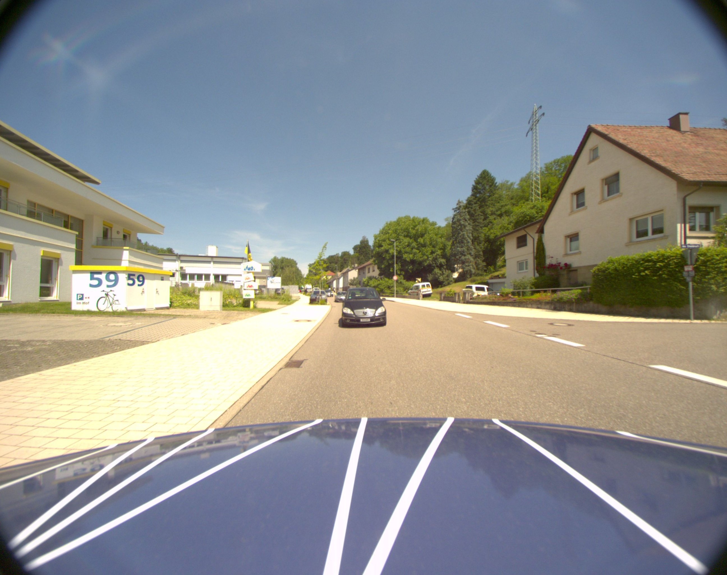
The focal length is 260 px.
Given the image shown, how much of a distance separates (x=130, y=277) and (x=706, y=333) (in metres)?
21.8

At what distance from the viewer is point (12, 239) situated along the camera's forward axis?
11.6 meters

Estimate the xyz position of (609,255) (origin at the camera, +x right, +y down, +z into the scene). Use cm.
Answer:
(1405, -201, 1466)

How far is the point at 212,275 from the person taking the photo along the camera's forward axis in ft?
147

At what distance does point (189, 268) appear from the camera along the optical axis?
43817 mm

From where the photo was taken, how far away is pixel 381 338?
8.37 meters

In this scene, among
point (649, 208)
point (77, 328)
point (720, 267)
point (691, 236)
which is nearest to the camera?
point (77, 328)

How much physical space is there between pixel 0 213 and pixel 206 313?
8.95m

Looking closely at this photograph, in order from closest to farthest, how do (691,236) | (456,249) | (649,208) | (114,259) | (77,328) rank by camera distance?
(77,328) < (691,236) < (649,208) < (114,259) < (456,249)

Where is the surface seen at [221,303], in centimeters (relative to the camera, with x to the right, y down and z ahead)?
(-824, 74, 1467)

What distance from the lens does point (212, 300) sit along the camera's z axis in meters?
14.4

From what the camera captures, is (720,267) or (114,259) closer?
(720,267)

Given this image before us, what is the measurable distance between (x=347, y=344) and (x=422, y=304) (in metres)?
15.8

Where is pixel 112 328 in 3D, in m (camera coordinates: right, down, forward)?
(-8.81, 1.34, 8.93)

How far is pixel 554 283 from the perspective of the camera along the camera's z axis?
717 inches

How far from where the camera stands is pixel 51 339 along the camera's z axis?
7.06 metres

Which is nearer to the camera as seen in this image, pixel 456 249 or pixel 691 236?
pixel 691 236

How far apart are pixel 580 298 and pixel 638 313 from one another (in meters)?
2.06

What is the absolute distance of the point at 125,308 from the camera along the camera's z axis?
1145cm

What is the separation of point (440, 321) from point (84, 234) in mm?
26099

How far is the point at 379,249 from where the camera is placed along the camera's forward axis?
44.0 metres

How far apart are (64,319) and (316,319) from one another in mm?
9957
